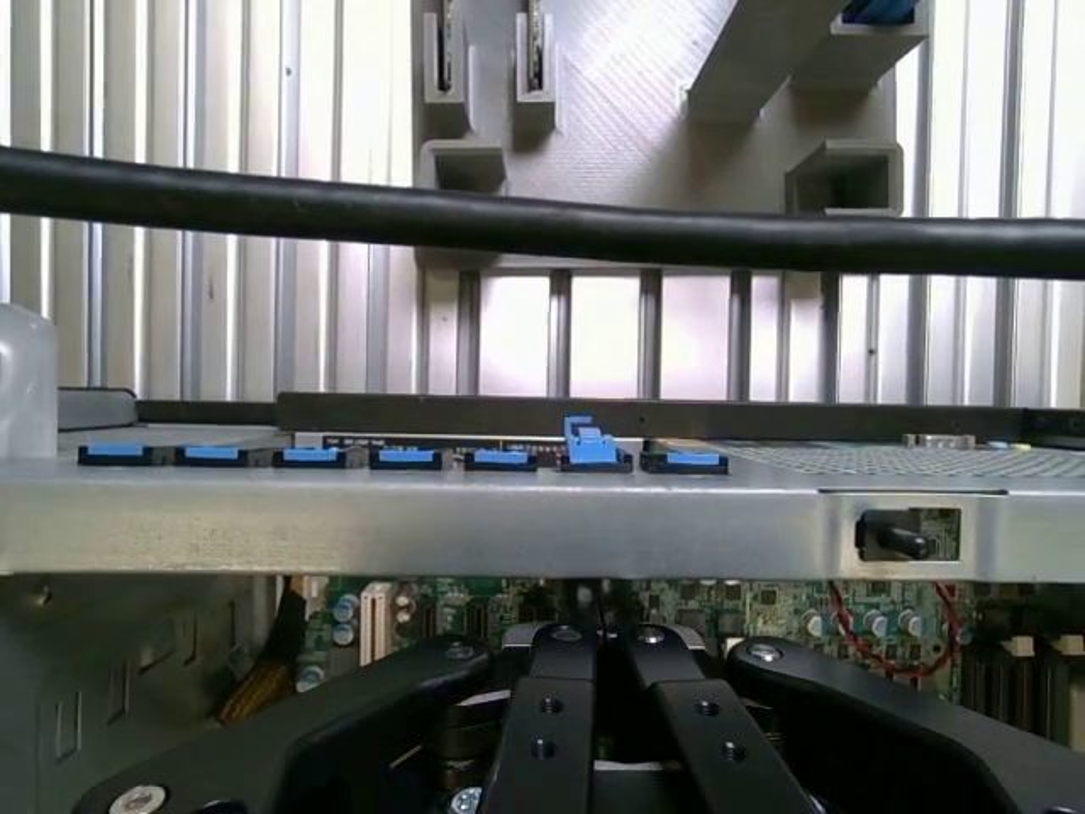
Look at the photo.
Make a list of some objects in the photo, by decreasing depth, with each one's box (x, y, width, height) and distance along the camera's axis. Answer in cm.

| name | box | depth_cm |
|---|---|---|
| green circuit board | [300, 577, 671, 122] | 27.2 |
| blue plastic clip | [565, 415, 54, 50] | 15.2 |
| blue plastic clip | [473, 449, 56, 17] | 14.2 |
| blue plastic clip | [666, 451, 55, 15] | 14.2 |
| blue plastic clip | [283, 448, 56, 15] | 13.9 |
| blue plastic clip | [185, 446, 56, 15] | 13.7 |

